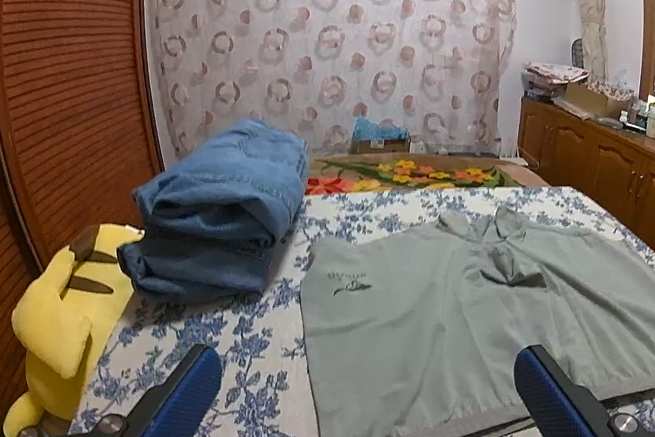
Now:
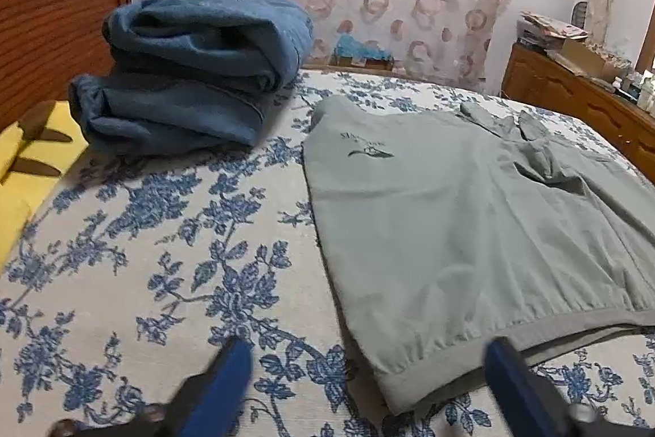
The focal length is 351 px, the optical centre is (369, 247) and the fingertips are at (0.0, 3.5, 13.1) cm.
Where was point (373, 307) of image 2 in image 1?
[335, 418]
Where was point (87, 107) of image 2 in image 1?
[135, 271]
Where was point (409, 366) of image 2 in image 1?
out of view
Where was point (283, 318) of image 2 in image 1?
[282, 424]
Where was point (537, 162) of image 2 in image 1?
[501, 264]
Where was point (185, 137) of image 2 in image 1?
[210, 290]
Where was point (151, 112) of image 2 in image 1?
[182, 274]
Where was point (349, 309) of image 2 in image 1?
[320, 419]
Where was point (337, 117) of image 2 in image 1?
[326, 257]
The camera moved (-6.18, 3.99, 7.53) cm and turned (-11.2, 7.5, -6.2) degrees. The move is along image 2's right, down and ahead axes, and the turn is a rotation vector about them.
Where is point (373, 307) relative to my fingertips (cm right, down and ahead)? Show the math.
In image 1: (335, 418)
Lens distortion: noticeable, but triangulation still works here
Without the rotation = (335, 418) rotated by (11.2, -7.5, 6.2) degrees = (278, 336)
Shift in x = 278 - 373 = -95 px
Pixels from centre = 278 - 369 = -91 px
Depth = (focal length * move right - pixels from centre * move ahead) / shift = (351 * (-6.18) - (-91) * 7.53) / (-95) = (-2169.18 - (-685.23)) / (-95) = -1483.95 / (-95) = 15.6 cm
Right of the camera = (x - centre x) * depth / focal length = (373 - 369) * 15.6 / 351 = 0.2 cm
Down from the camera = (y - centre y) * depth / focal length = (307 - 247) * 15.6 / 351 = 2.7 cm
Offset = (right, down, depth) - fingertips = (0.2, 2.7, 15.6) - (0.0, 3.5, 13.1) = (0.2, -0.8, 2.5) cm
Between the fingers? no
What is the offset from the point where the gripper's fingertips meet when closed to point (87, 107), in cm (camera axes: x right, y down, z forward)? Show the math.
In image 1: (135, 271)
Lens distortion: too large to triangulate
Depth ~ 16.3 cm
Right of the camera ~ -18.8 cm
Down from the camera ~ -9.3 cm
Offset = (right, down, depth) - fingertips = (-18.8, -9.3, 16.3) - (0.0, 3.5, 13.1) = (-18.8, -12.8, 3.2) cm
Between the fingers? no
